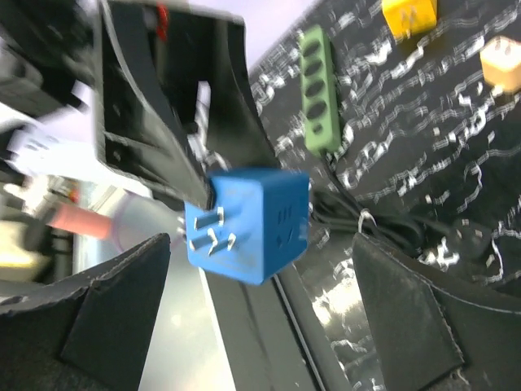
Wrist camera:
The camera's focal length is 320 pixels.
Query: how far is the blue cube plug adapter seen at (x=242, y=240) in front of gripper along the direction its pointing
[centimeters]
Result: 1.6cm.
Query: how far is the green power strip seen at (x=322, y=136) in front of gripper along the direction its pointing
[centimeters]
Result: 29.4cm.
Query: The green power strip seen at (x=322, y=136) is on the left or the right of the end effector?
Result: Right.
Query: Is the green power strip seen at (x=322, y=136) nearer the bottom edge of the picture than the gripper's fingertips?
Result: No.
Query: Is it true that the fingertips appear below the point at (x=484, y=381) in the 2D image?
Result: No.
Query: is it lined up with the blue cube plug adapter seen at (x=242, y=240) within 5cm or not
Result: Yes.
